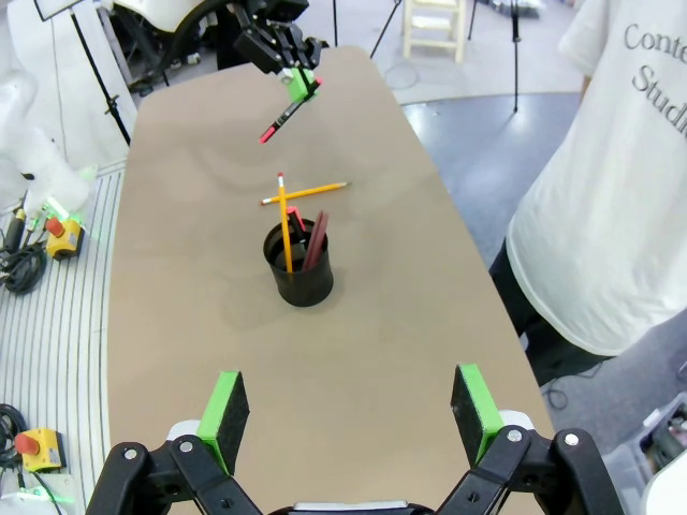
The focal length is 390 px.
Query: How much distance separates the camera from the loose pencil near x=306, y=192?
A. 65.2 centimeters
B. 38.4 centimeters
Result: A. 65.2 centimeters
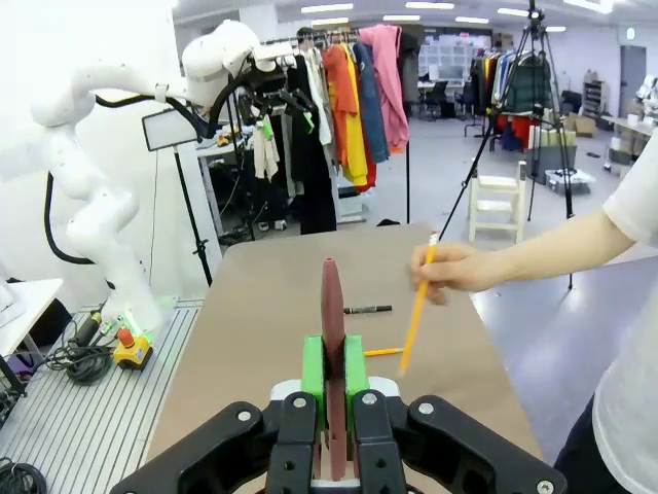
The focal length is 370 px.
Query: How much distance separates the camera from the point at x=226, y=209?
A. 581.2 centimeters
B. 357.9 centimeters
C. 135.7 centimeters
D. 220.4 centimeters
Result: B. 357.9 centimeters
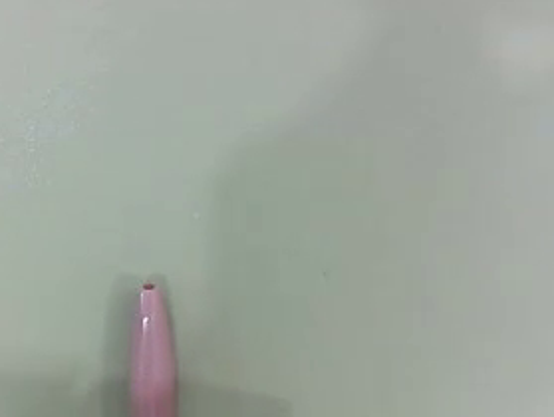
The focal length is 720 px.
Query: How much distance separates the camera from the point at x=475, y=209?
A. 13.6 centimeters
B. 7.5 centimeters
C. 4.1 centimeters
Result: A. 13.6 centimeters
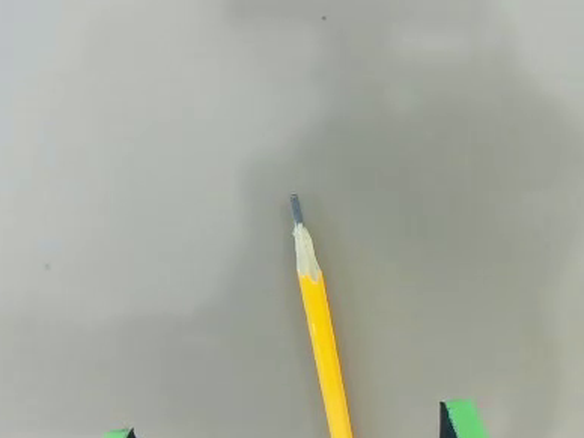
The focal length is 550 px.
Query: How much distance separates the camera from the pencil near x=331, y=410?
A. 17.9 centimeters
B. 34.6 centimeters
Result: A. 17.9 centimeters
